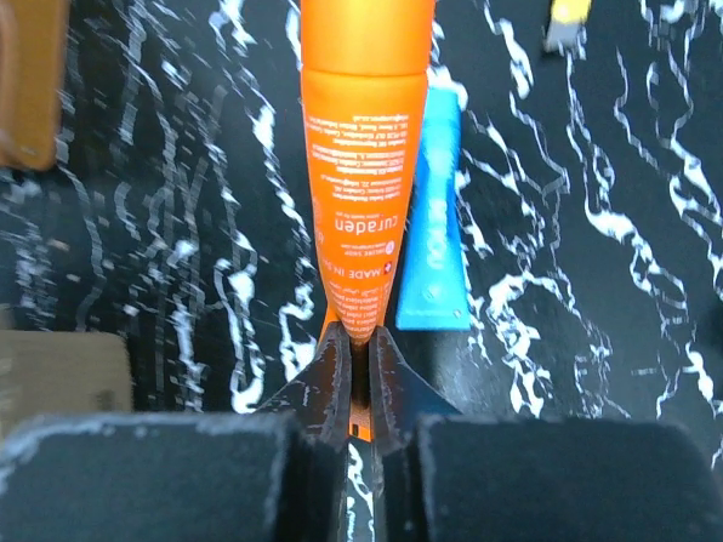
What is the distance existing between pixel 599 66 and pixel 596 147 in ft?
0.18

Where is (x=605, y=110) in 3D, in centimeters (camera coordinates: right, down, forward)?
(16.2, -10.6, 31.1)

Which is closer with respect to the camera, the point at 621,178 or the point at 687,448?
the point at 687,448

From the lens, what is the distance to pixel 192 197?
1.084 feet

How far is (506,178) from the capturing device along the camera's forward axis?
312 millimetres

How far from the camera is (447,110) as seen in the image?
29.0 centimetres

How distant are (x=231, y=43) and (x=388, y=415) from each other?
0.34 m

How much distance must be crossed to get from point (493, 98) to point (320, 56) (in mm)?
257

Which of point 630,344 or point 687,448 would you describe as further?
point 630,344

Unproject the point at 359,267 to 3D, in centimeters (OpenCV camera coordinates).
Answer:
(0.0, -0.1, 12.0)

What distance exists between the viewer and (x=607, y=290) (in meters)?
0.30

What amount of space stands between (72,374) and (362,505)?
0.19 meters

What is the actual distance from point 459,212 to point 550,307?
0.276ft

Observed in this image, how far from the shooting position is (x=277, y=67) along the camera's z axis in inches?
13.20

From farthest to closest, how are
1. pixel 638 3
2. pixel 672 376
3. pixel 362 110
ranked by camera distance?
1. pixel 638 3
2. pixel 672 376
3. pixel 362 110

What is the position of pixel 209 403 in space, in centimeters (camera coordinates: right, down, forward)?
(-10.1, 8.8, 31.4)

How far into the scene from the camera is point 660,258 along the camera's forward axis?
29.8 centimetres

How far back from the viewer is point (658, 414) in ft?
0.94

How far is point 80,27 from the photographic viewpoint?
35.2 centimetres

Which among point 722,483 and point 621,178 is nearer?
point 722,483

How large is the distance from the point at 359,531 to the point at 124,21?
39.3 cm

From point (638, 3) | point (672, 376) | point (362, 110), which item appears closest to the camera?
point (362, 110)

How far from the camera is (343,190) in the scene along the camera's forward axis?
10.6 centimetres
